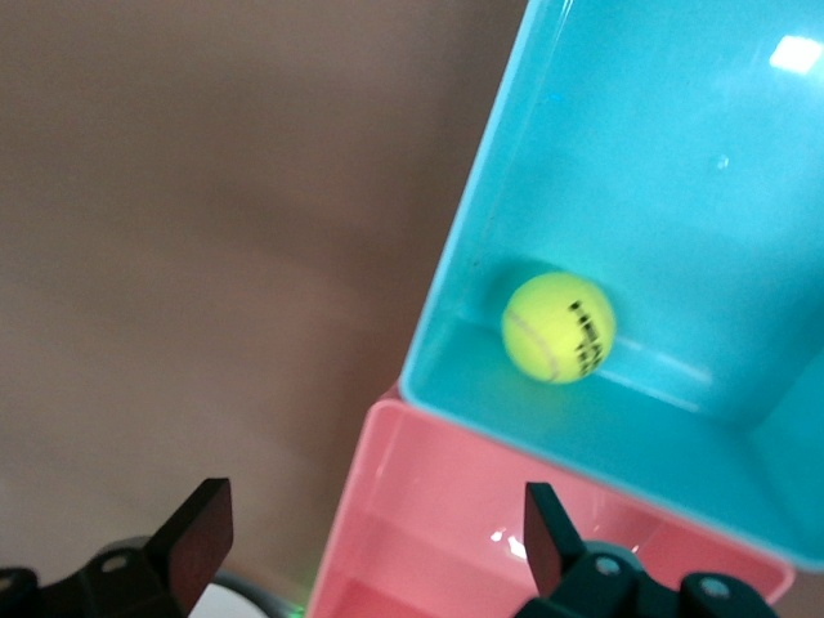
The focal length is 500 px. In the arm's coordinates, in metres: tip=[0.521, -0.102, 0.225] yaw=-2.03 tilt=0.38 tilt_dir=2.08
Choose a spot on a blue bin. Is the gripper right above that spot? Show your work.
Blue bin: at (650, 161)
Where the gripper would land: (438, 339)
Offset right in the picture ≈ 0.111 m
Offset up in the picture ≈ 0.080 m
Picture right, in the arm's axes = (cos(yaw), sin(yaw)) = (cos(-2.03), sin(-2.03)) = (-0.443, -0.896)
Picture up, in the arm's axes = (-sin(yaw), cos(yaw)) = (0.896, -0.443)
Move = offset right * picture right + offset up * picture up = 0.111 * (-0.443, -0.896) + 0.080 * (0.896, -0.443) = (0.023, -0.135) m
Target = tip + move = (0.521, -0.102) + (0.023, -0.135) = (0.544, -0.237) m
Distance to move = sqrt(0.023^2 + (-0.135)^2) = 0.137 m
Lined up (within 0.02 m)? 0.137 >= 0.02, so no
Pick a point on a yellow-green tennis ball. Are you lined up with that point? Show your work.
Yellow-green tennis ball: at (559, 318)
Where the gripper would land: (438, 339)
Offset right in the picture ≈ 0.064 m
Offset up in the picture ≈ -0.001 m
Picture right, in the arm's axes = (cos(yaw), sin(yaw)) = (cos(-2.03), sin(-2.03)) = (-0.443, -0.896)
Picture up, in the arm's axes = (-sin(yaw), cos(yaw)) = (0.896, -0.443)
Move = offset right * picture right + offset up * picture up = 0.064 * (-0.443, -0.896) + (-0.001) * (0.896, -0.443) = (-0.029, -0.057) m
Target = tip + move = (0.521, -0.102) + (-0.029, -0.057) = (0.492, -0.159) m
Distance to move = sqrt((-0.029)^2 + (-0.057)^2) = 0.064 m
Lined up (within 0.02 m)? 0.064 >= 0.02, so no
